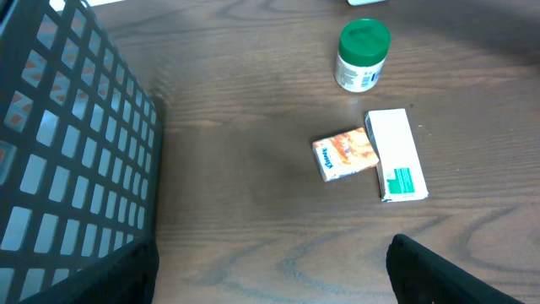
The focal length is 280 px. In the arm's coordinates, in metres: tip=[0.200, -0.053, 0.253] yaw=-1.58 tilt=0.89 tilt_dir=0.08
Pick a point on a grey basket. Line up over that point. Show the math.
Grey basket: pixel (81, 123)
Where the gripper would land: (292, 269)
Offset right in the image: about -0.177 m
Offset up in the image: about 0.111 m
Image right, in the arm's axes = (cos(yaw), sin(yaw)) = (cos(-1.58), sin(-1.58)) = (-0.009, -1.000)
Image up, in the arm's axes = (-sin(yaw), cos(yaw)) = (1.000, -0.009)
Move = offset right * image right + offset up * image up = -0.177 * (-0.009, -1.000) + 0.111 * (1.000, -0.009) = (0.113, 0.176) m
Goal = tip + move = (0.200, -0.053) + (0.113, 0.176) = (0.313, 0.123) m
Length of the move = sqrt(0.113^2 + 0.176^2) = 0.209 m
Lined up before moving (within 0.02 m)? 0.209 >= 0.02, so no
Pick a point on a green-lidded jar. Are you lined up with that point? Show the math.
Green-lidded jar: pixel (366, 37)
Where the gripper would land: (292, 269)
Offset right in the image: about 0.107 m
Offset up in the image: about 0.283 m
Image right, in the arm's axes = (cos(yaw), sin(yaw)) = (cos(-1.58), sin(-1.58)) = (-0.009, -1.000)
Image up, in the arm's axes = (-sin(yaw), cos(yaw)) = (1.000, -0.009)
Move = offset right * image right + offset up * image up = 0.107 * (-0.009, -1.000) + 0.283 * (1.000, -0.009) = (0.282, -0.110) m
Goal = tip + move = (0.200, -0.053) + (0.282, -0.110) = (0.482, -0.163) m
Length of the move = sqrt(0.282^2 + (-0.110)^2) = 0.303 m
Lined up (within 0.02 m)? 0.303 >= 0.02, so no
